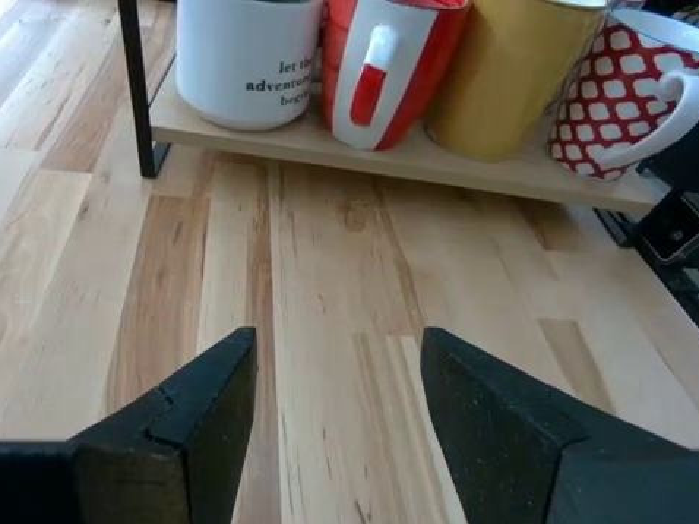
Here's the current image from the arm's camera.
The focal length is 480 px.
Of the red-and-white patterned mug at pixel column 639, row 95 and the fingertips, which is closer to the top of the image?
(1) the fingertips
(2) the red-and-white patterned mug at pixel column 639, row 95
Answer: 2
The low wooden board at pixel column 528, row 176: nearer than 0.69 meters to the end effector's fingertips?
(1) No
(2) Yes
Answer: 2
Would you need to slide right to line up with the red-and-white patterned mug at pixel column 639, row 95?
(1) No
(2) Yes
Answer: 2
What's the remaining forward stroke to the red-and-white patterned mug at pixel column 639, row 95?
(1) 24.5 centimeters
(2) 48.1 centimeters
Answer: 1
